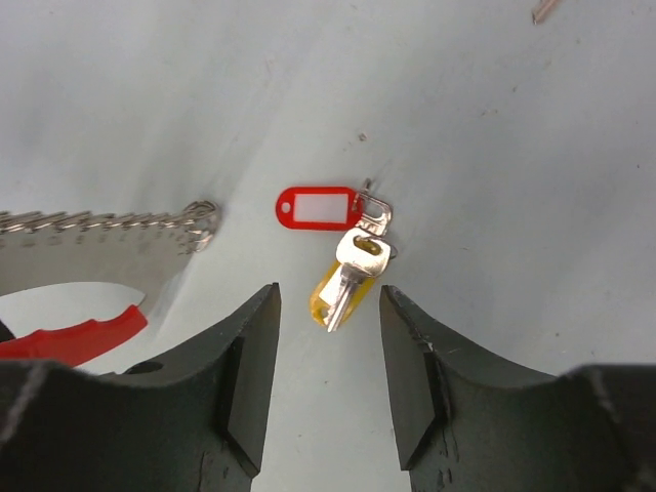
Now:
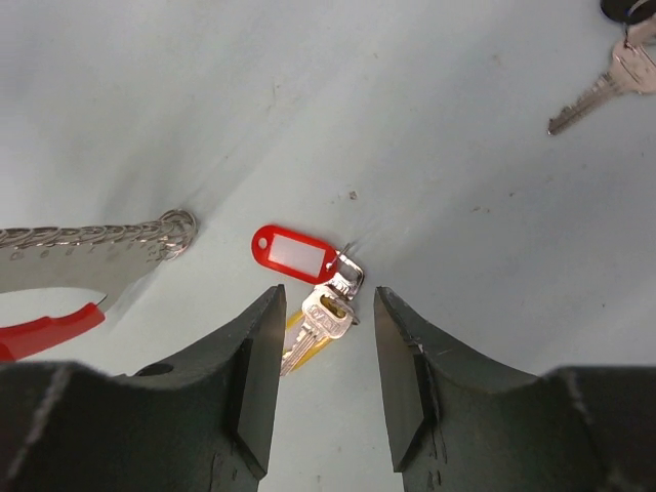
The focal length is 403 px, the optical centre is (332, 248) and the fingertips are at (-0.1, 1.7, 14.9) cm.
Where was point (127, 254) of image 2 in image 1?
[158, 245]
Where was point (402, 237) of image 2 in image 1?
[420, 163]
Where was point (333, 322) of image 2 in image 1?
[370, 261]
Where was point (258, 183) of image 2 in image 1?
[271, 154]
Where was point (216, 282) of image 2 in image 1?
[248, 259]
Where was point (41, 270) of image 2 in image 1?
[79, 258]
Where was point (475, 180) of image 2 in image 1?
[476, 88]
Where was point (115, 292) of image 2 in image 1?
[153, 292]
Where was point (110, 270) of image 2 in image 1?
[144, 263]
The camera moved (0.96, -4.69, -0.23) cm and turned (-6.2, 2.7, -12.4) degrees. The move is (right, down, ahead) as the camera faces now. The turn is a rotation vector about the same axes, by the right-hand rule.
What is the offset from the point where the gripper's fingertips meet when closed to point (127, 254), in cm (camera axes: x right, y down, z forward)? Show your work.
In image 1: (158, 245)
Lens distortion: small
With the camera's turn undone = (158, 245) rotated by (6.2, -2.7, 12.4) degrees = (143, 160)
Shift in y = 160 - 254 = -94 px
Pixels from centre = 160 - 248 = -88 px
Depth = (focal length × move down - pixels from centre × move ahead) / shift = (403 × (-4.69) - (-88) × (-0.23)) / (-94) = (-1890.07 - 20.24) / (-94) = -1910.31 / (-94) = 20.3 cm
Right of the camera = (x - centre x) × depth / focal length = (127 - 332) × 20.3 / 403 = -10.3 cm
Down from the camera = (y - centre y) × depth / focal length = (254 - 248) × 20.3 / 403 = 0.3 cm
Offset = (right, down, depth) - fingertips = (-10.3, 0.3, 20.3) - (-0.1, 1.7, 14.9) = (-10.2, -1.4, 5.4) cm
Between the fingers? no
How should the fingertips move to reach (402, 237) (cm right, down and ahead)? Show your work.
In image 1: (420, 163)
Lens distortion: small
With the camera's turn undone = (420, 163) rotated by (6.2, -2.7, 12.4) degrees = (424, 137)
Shift in y = 137 - 237 = -100 px
Pixels from centre = 137 - 248 = -111 px
Depth = (focal length × move down - pixels from centre × move ahead) / shift = (403 × (-4.69) - (-111) × (-0.23)) / (-100) = (-1890.07 - 25.53) / (-100) = -1915.6 / (-100) = 19.2 cm
Right of the camera = (x - centre x) × depth / focal length = (402 - 332) × 19.2 / 403 = 3.3 cm
Down from the camera = (y - centre y) × depth / focal length = (237 - 248) × 19.2 / 403 = -0.5 cm
Offset = (right, down, depth) - fingertips = (3.3, -0.5, 19.2) - (-0.1, 1.7, 14.9) = (3.4, -2.2, 4.3) cm
Between the fingers? no
